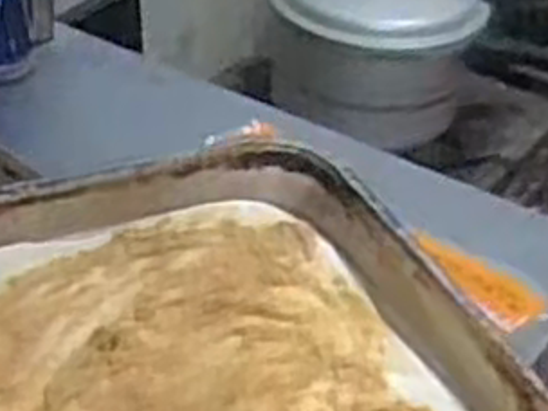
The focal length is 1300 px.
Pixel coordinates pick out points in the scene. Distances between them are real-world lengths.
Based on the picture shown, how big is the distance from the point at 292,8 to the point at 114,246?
3.871 ft

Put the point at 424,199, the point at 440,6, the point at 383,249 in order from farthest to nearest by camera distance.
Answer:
the point at 440,6 → the point at 424,199 → the point at 383,249

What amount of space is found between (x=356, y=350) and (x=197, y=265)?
8.0cm

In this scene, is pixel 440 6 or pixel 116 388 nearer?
pixel 116 388

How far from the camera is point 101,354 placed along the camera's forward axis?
0.515 m

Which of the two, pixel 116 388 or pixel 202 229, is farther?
pixel 202 229

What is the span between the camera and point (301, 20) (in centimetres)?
171.9

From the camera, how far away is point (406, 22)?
1.724 metres

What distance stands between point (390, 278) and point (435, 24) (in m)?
1.207

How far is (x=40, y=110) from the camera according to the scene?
3.642 ft

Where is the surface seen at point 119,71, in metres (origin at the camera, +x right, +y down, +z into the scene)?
(-0.132, -0.116, 1.118)

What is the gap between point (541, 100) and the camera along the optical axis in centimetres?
196.9

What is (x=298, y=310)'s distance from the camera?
1.779 ft

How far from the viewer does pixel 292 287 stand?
1.817 feet

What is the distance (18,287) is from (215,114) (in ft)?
1.819

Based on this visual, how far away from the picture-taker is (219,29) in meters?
1.972

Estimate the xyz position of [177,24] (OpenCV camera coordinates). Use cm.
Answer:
(-13.7, -25.8, 186.0)

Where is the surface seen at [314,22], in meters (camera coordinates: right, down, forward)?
(0.051, -0.237, 1.713)

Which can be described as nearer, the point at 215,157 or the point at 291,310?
the point at 291,310

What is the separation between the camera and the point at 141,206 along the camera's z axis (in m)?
0.585

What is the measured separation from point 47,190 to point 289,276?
4.46 inches

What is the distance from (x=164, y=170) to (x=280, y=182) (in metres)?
0.053

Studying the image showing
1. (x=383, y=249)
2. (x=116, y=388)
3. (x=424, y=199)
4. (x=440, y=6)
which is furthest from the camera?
(x=440, y=6)
